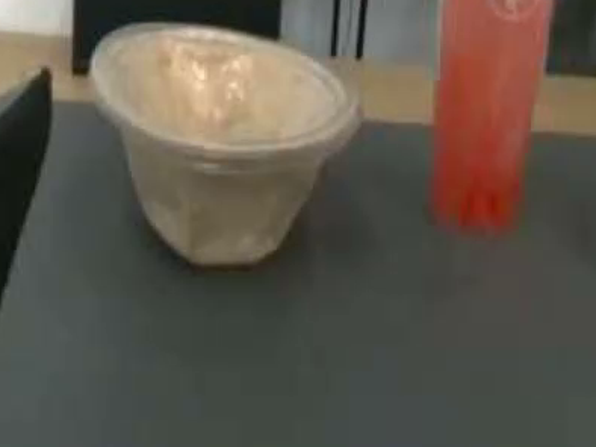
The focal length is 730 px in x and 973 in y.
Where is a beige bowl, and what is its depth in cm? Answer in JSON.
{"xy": [244, 152], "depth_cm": 32.9}
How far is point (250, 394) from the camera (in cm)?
30.6
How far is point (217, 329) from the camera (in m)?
0.344
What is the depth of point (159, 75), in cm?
48.6
